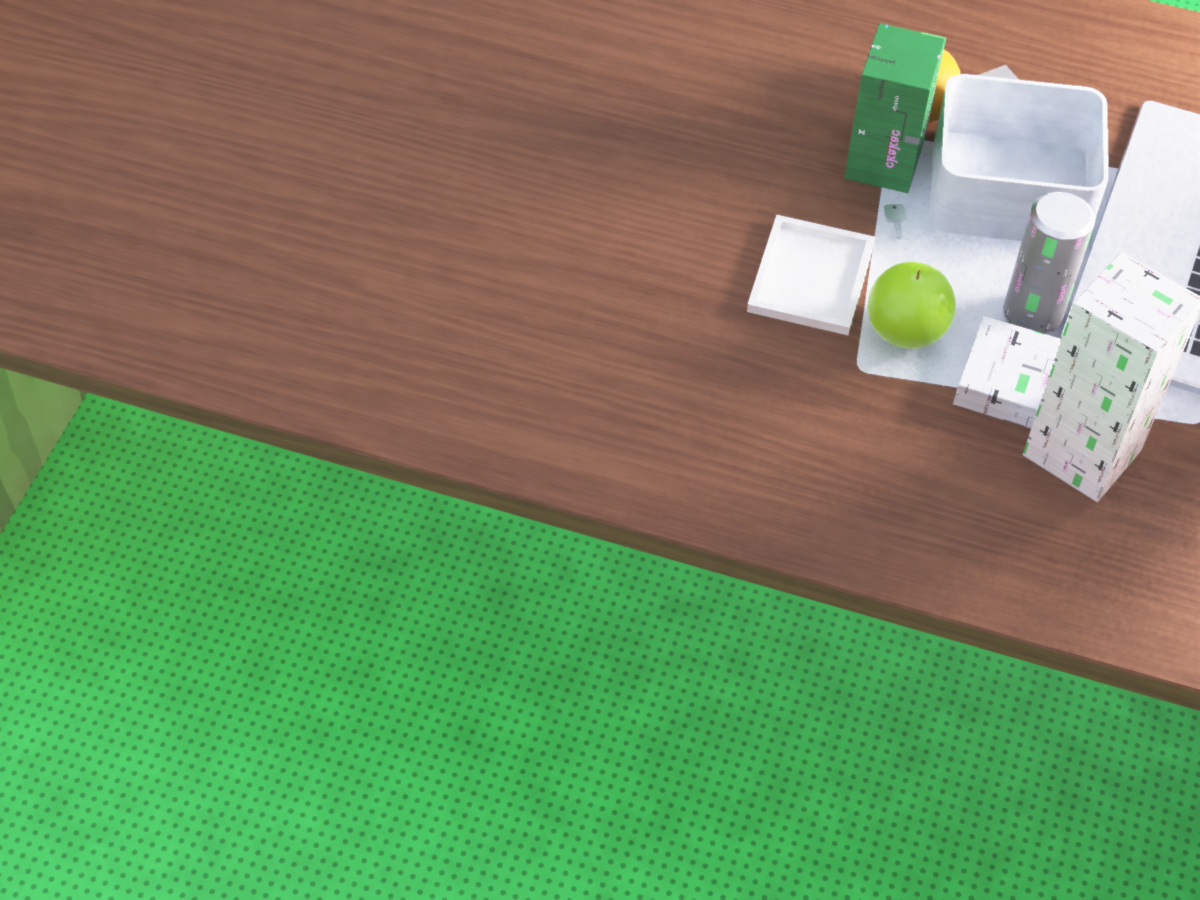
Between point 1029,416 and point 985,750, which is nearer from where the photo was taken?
point 1029,416

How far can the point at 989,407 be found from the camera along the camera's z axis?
161.9cm

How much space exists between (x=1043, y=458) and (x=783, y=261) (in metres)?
0.302

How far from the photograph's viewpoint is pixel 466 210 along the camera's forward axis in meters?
1.759

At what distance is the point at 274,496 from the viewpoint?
2.405 metres

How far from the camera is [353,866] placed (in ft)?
6.952

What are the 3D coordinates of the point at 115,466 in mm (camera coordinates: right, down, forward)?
(-618, 21, 2429)

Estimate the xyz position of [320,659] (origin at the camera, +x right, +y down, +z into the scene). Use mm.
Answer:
(-333, 250, 2270)

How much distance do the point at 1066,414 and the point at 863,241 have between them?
0.290m

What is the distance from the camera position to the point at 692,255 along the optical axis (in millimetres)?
1730

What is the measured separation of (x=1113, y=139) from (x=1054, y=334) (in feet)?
0.842

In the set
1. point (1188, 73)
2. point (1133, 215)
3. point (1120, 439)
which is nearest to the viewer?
point (1120, 439)

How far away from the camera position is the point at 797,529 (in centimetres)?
155.9

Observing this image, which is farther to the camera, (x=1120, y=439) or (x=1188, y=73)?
(x=1188, y=73)

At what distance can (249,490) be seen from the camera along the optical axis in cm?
241.0

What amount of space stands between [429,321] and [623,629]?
2.370ft

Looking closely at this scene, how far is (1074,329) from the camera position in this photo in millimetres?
1460
